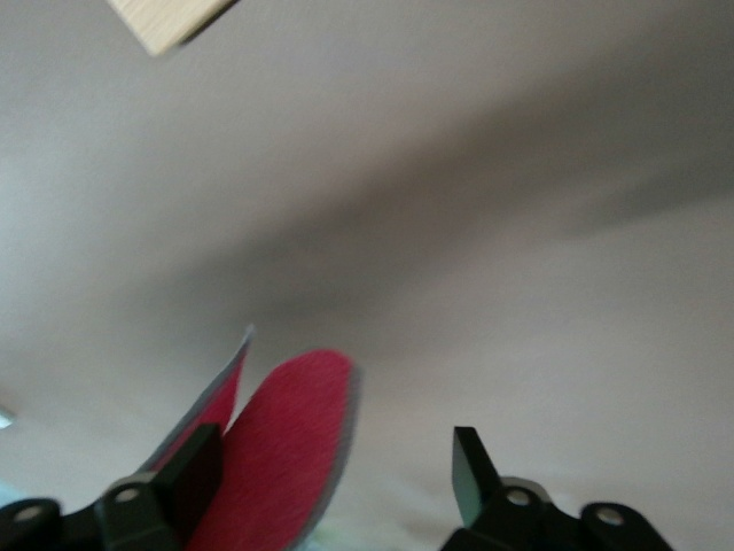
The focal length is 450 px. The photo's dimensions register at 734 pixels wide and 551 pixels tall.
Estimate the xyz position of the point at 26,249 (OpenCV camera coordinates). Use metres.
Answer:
(-0.307, -0.025, 0.393)

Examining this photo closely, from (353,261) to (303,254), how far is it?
1.48 inches

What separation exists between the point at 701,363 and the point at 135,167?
41.3 cm

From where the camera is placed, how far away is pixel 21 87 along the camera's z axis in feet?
0.920

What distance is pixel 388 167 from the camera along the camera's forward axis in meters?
0.260

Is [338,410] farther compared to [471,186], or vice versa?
[471,186]

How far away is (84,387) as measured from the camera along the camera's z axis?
1.831ft

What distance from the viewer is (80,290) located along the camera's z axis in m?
0.416

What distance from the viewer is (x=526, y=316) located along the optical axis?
0.312 m

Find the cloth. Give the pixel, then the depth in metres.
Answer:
[281,452], 0.155 metres

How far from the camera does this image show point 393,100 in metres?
0.233

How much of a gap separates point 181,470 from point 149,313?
1.092ft

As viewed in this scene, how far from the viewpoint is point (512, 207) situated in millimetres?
259

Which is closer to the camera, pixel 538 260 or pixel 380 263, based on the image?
pixel 538 260

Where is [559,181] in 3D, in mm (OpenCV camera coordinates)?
(104, -52, 243)

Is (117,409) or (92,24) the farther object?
(117,409)

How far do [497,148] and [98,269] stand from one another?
347 millimetres

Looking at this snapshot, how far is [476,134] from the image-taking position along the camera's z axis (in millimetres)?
236
